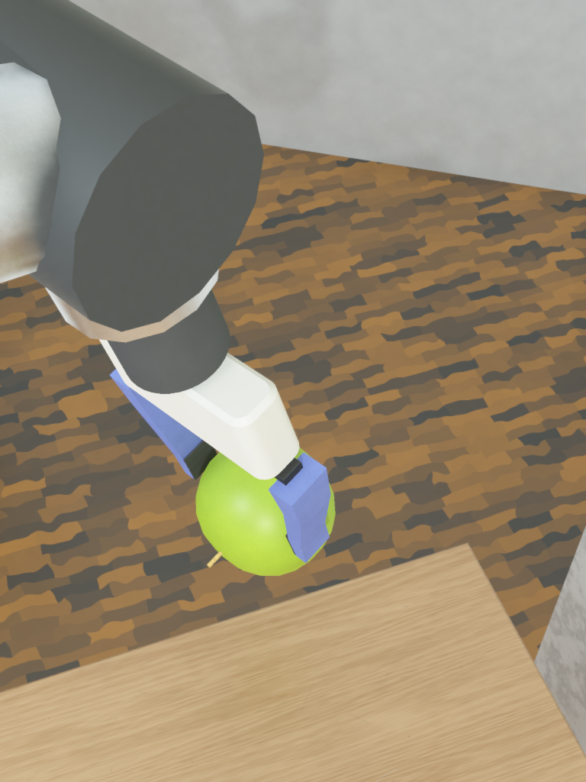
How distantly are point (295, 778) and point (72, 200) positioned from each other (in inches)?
16.16

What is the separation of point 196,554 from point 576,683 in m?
0.652

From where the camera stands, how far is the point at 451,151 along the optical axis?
2.421 meters

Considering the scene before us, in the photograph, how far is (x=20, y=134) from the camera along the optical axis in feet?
1.251

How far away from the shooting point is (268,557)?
641 millimetres

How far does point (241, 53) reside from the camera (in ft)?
7.714

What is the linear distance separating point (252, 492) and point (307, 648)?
0.146 meters

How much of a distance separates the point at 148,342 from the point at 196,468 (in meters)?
0.186

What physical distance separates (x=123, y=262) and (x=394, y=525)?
1515mm

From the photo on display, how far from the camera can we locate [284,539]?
0.636 metres

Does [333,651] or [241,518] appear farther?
[333,651]

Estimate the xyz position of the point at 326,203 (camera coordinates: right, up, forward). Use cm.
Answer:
(6.8, 37.8, 239.3)

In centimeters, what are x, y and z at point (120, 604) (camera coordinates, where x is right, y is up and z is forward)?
(-26.1, -32.2, 179.1)

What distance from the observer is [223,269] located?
2263 millimetres

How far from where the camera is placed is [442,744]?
2.273 ft

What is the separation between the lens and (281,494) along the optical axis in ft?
1.835

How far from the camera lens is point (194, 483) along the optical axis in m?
1.939

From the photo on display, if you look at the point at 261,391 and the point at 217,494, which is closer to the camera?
the point at 261,391

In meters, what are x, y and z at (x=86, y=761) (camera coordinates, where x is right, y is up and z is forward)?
(-0.118, -0.212, 0.681)

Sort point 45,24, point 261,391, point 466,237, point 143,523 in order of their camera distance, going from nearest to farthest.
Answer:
point 45,24, point 261,391, point 143,523, point 466,237

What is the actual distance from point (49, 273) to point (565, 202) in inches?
83.68

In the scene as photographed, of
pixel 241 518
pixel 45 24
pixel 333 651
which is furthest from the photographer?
pixel 333 651

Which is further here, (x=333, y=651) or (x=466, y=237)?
(x=466, y=237)
